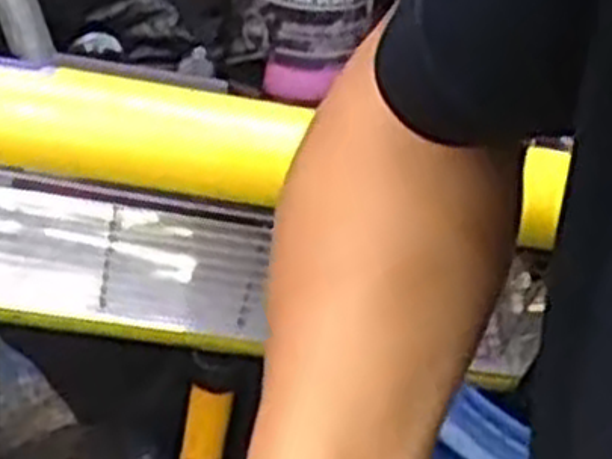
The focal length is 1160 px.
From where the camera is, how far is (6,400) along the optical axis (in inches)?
49.02

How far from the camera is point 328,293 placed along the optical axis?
0.378 m

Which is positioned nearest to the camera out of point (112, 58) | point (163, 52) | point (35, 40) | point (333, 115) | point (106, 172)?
point (333, 115)

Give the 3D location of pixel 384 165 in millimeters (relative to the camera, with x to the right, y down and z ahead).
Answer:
(27, -22, 394)

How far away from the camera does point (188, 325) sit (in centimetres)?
74.2

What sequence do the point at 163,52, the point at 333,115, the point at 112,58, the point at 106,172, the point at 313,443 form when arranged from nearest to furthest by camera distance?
the point at 313,443, the point at 333,115, the point at 106,172, the point at 112,58, the point at 163,52

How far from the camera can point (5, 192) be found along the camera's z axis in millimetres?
652

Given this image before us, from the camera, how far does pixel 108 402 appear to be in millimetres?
840

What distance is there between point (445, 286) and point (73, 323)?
0.401 meters

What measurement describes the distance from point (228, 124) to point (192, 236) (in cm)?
7.5

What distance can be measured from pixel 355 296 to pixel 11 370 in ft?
3.083

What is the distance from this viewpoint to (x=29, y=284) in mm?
711

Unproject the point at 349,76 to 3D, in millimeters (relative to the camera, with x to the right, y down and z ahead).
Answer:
(16, -57, 428)

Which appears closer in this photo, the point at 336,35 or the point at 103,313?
the point at 103,313

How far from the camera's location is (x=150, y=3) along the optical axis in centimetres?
126.2

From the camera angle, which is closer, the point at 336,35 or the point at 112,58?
the point at 112,58

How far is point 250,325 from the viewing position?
73.7cm

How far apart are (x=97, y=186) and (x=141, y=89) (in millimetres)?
60

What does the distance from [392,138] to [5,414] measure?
3.073 feet

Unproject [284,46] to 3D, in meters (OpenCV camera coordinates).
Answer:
(-0.023, -0.202, 1.273)

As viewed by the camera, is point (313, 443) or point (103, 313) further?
point (103, 313)

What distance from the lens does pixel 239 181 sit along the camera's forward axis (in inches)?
25.44

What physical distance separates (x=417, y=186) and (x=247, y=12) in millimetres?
937
